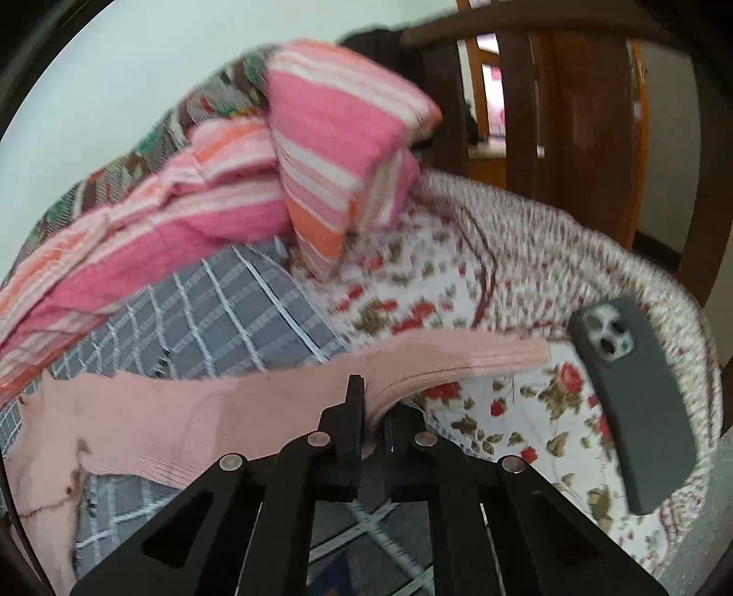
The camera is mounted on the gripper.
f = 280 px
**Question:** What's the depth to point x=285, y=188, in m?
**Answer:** 0.268m

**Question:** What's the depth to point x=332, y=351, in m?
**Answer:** 0.204m

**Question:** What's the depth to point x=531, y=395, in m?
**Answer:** 0.131m

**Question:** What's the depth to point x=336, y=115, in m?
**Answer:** 0.206m

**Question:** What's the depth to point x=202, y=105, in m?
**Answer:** 0.294m

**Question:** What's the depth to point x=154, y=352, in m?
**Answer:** 0.232m

